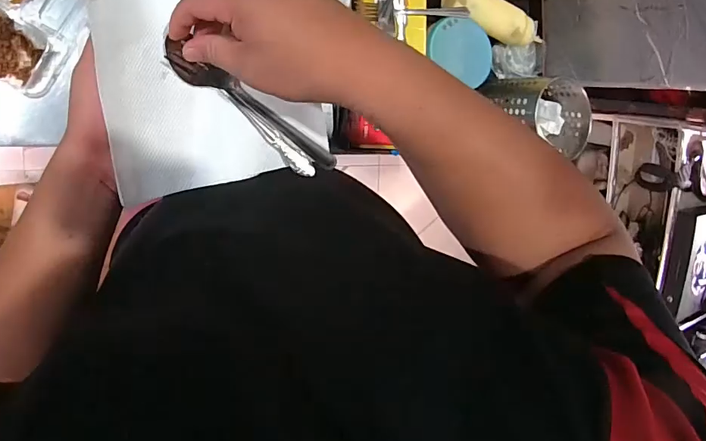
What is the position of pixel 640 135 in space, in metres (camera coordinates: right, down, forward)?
(1.069, -0.282, 1.444)

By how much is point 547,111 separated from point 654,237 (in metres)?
1.293

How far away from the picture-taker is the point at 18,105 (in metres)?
0.517

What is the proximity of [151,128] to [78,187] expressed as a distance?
0.253 feet

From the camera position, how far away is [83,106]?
30.4 centimetres

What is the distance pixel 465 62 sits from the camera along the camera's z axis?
61.4cm

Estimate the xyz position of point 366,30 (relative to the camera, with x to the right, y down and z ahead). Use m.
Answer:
(0.013, -0.125, 0.292)

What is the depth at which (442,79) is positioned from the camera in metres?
0.305

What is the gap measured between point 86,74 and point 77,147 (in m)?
0.059

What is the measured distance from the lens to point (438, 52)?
0.591 m

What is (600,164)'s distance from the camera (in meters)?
1.677

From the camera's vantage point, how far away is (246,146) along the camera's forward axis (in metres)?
0.375

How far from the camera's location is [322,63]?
285mm

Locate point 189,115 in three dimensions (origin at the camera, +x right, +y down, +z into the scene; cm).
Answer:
(-13.5, -8.8, 36.3)

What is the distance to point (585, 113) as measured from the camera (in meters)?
0.625
